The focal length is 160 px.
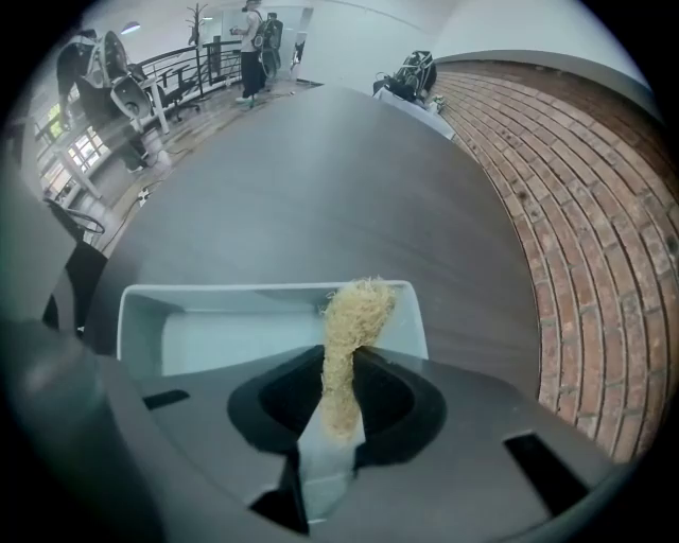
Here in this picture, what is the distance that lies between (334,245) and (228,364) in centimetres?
13.0

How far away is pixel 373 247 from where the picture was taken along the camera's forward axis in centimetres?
16.1

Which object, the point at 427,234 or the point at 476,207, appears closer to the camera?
the point at 427,234

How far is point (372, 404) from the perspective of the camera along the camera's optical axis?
78 millimetres

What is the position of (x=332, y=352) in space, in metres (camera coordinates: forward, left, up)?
(0.099, 0.004, -0.056)

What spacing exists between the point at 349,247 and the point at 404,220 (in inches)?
3.65

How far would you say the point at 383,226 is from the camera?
0.578ft

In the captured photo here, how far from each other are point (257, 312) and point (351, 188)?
171 mm

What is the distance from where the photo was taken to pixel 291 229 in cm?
14.3

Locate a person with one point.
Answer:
[248, 46]

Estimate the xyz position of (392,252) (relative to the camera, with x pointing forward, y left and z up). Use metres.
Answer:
(0.165, -0.057, 0.016)

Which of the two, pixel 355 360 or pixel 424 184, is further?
pixel 424 184

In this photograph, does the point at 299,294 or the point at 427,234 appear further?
the point at 427,234

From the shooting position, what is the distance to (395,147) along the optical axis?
0.275 meters

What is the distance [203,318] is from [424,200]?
0.306m

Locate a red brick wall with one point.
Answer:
[572, 213]

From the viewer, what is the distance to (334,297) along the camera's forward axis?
111mm

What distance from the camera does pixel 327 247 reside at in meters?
0.147

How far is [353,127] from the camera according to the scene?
26.5cm

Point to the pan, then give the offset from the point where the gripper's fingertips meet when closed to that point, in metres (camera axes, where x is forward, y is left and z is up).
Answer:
(211, 329), offset (-0.012, 0.085, 0.008)
